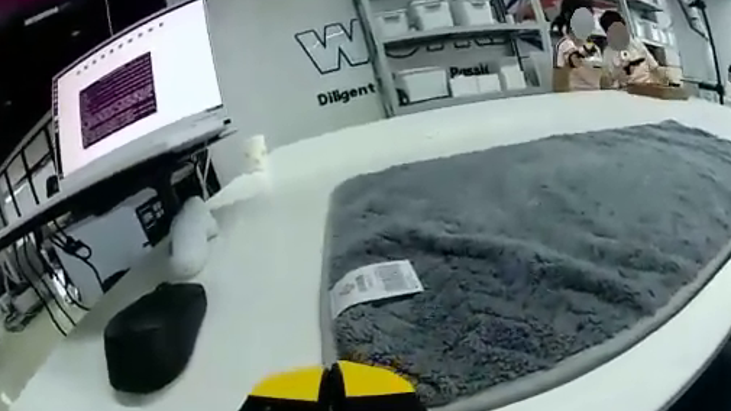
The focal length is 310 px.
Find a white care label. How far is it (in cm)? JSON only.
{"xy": [374, 287], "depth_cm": 16.6}
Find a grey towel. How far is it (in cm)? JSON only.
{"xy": [539, 253], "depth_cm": 14.5}
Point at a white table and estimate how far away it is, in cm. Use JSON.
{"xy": [248, 290], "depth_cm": 21.6}
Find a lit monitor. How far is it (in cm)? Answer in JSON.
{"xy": [141, 86], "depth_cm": 38.4}
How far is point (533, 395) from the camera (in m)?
0.082
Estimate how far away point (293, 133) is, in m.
2.798
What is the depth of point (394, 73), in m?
2.525
